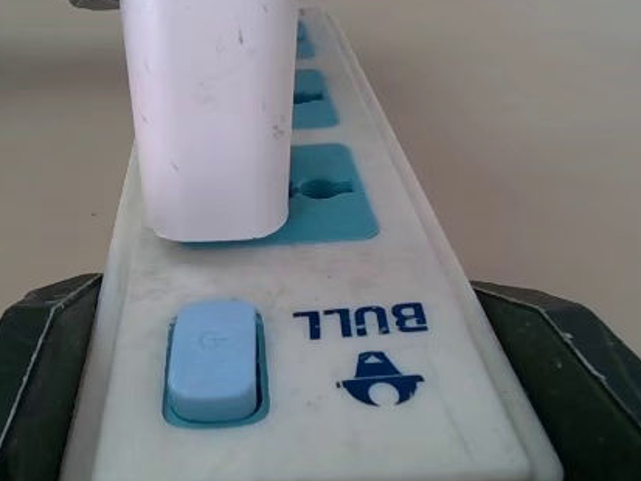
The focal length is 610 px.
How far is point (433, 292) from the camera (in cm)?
8.4
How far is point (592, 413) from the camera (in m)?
0.063
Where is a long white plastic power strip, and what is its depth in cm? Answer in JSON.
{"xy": [349, 332], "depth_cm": 7.9}
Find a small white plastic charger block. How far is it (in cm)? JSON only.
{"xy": [207, 53], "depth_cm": 7.4}
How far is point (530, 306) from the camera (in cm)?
7.7
